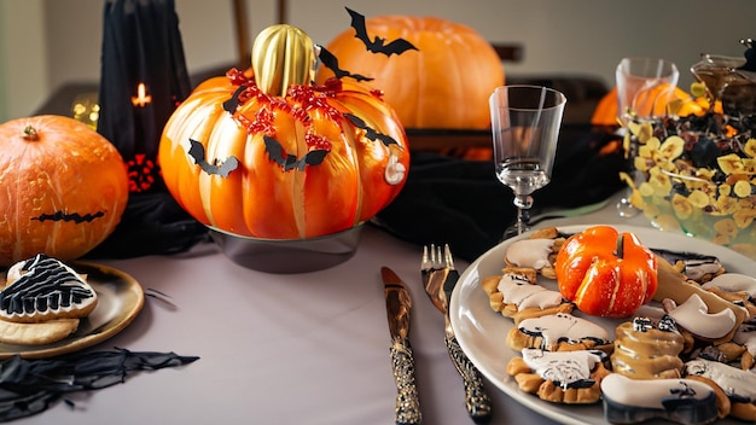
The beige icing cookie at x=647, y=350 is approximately 5.3 centimeters in width.
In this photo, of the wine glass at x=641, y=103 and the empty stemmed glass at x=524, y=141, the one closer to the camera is the empty stemmed glass.
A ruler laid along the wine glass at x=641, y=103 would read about 17.3 centimeters.
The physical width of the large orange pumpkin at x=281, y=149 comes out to 22.6 centimeters.
